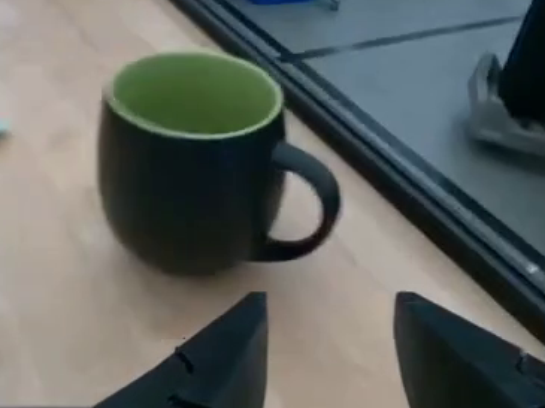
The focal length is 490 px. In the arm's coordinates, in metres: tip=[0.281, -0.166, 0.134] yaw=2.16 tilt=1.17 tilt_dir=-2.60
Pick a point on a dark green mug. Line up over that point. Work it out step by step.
Dark green mug: at (194, 159)
Going straight down, the gripper lands: below the image
Offset right in the image ≈ -0.046 m
Offset up in the image ≈ 0.111 m
Image right, in the arm's axes = (cos(yaw), sin(yaw)) = (cos(2.16), sin(2.16)) = (-0.556, 0.831)
Image up, in the arm's axes = (-sin(yaw), cos(yaw)) = (-0.831, -0.556)
Move = offset right × image right + offset up × image up = -0.046 × (-0.556, 0.831) + 0.111 × (-0.831, -0.556) = (-0.067, -0.100) m
New position = tip + move = (0.281, -0.166) + (-0.067, -0.100) = (0.214, -0.266) m
Distance to move = √((-0.067)² + (-0.100)²) = 0.120 m
Lined up to begin with (within 0.02 m)? 0.120 ≥ 0.02, so no
